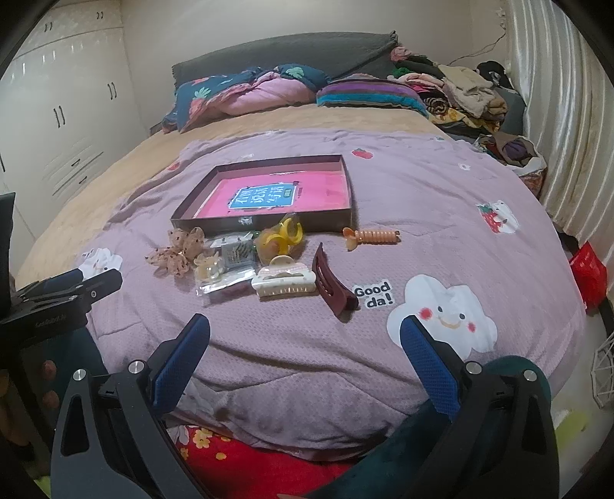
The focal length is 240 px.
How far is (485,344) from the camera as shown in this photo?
20.1cm

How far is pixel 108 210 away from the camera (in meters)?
0.556

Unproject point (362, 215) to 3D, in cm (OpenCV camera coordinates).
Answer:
(9.3, -5.9, 37.1)

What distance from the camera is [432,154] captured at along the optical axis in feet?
1.780

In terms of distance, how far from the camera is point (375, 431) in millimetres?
205

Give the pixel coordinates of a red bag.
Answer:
[589,272]

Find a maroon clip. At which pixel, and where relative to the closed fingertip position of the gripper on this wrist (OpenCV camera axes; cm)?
[331, 284], offset (2.8, -0.1, 13.1)

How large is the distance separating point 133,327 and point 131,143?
2.869m

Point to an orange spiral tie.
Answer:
(370, 236)

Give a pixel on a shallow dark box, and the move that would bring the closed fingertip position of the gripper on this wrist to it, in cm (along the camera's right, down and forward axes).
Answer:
(329, 222), offset (3.5, -7.9, 21.0)

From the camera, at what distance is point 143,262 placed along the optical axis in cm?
34.4

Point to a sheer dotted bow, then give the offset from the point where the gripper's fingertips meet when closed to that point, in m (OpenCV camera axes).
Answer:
[178,250], offset (-0.195, -0.039, 0.194)

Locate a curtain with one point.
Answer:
(567, 114)

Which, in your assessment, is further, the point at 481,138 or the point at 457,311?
the point at 481,138

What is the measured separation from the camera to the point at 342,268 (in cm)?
29.9

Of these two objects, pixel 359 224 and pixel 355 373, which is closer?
pixel 355 373

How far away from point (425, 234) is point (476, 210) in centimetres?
15.0

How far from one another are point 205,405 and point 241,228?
0.862 feet

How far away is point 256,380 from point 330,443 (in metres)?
0.126

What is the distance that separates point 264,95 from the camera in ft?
3.868

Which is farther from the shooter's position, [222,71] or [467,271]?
[222,71]

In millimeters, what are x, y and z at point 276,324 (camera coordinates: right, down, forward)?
(-32, 81, 252)

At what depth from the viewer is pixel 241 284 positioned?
0.919ft
